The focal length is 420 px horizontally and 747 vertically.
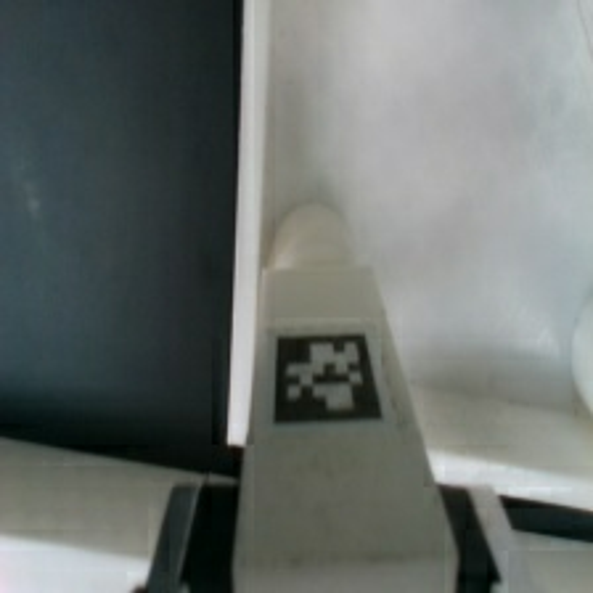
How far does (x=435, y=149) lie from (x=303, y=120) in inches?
1.82

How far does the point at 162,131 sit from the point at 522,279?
0.13m

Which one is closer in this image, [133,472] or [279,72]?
[279,72]

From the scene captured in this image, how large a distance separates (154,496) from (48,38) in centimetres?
9.9

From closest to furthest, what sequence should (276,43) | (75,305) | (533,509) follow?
(276,43), (75,305), (533,509)

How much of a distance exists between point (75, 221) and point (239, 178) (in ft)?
0.20

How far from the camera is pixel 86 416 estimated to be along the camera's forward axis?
0.552 ft

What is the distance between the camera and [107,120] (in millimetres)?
143

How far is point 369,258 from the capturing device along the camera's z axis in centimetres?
15.4

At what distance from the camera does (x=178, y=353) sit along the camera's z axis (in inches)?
6.39

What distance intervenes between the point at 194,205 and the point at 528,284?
0.12 metres

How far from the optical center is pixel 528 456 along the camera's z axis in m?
0.14

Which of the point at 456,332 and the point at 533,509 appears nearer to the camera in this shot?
the point at 456,332

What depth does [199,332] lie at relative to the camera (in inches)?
6.32

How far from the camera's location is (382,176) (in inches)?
5.80

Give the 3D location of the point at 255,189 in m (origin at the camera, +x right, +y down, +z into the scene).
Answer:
(-0.014, -0.018, 0.133)

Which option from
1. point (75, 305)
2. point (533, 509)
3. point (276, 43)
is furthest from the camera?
point (533, 509)

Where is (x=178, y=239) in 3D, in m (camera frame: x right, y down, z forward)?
(-0.044, -0.011, 0.152)

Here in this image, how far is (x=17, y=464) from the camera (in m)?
0.16

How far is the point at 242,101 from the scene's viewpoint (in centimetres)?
13.9

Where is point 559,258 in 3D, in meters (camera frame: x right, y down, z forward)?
(0.096, -0.007, 0.155)

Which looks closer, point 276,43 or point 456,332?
point 276,43

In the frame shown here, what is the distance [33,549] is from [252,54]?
4.78 inches
